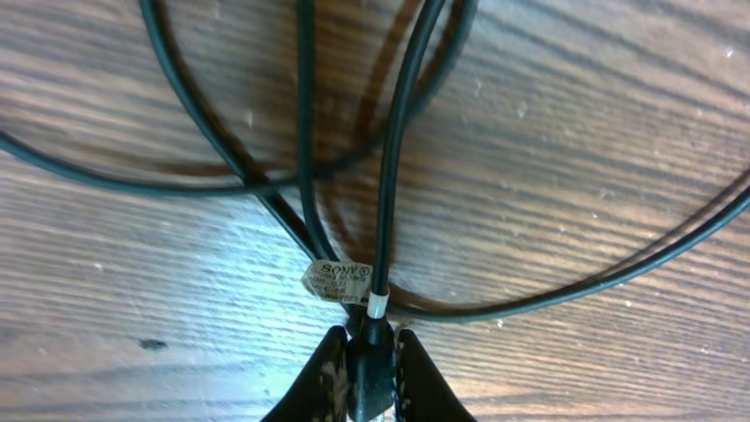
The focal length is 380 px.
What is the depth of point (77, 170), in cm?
9.2
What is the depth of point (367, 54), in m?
0.084
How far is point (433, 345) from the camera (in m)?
0.127
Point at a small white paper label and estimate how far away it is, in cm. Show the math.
Position in the image: (338, 280)
Edge pixels: (301, 278), (369, 285)
Span in the image = sqrt((369 - 301)**2 + (285 - 278)**2) = 68 px
True span ~ 1.8 cm
Depth = focal length * true span / span in the image = 380 * 1.8 / 68 = 10.1 cm
